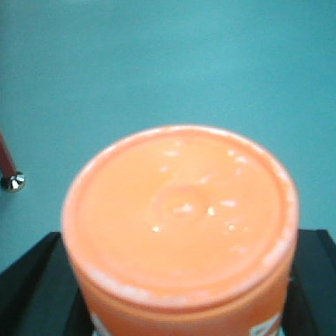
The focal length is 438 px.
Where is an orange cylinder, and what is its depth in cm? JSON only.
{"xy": [180, 197], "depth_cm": 10.6}
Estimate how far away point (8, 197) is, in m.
1.425
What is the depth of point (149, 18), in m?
2.173
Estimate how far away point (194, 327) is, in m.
0.086
